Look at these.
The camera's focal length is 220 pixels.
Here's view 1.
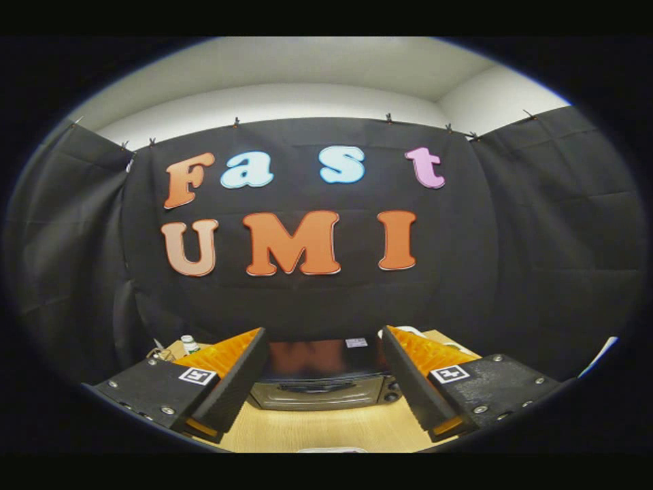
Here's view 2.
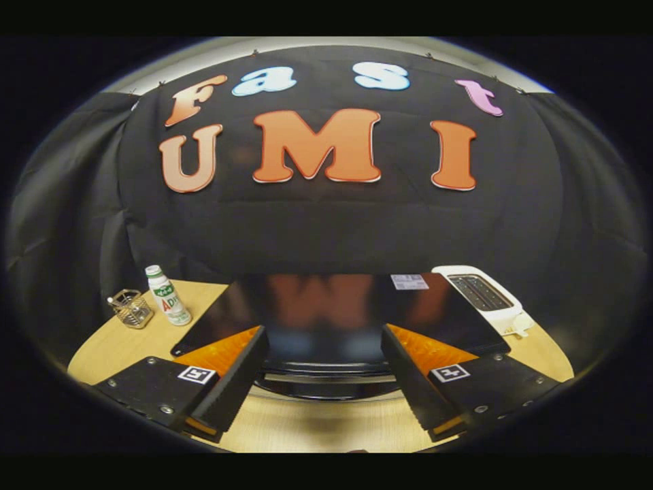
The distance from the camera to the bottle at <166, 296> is 42.9 cm.
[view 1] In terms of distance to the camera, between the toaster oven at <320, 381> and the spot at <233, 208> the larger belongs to the spot at <233, 208>.
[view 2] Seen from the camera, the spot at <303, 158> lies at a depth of 64.9 cm.
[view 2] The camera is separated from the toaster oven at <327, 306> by 29.5 cm.
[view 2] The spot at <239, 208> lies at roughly 73.5 cm from the camera.
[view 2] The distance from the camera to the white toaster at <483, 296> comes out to 39.2 cm.
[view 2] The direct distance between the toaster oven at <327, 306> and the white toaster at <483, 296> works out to 36.5 cm.
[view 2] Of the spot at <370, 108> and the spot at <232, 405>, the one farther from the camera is the spot at <370, 108>.
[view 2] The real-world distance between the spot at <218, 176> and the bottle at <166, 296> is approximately 49.6 cm.
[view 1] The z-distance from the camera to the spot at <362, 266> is 89.6 cm.
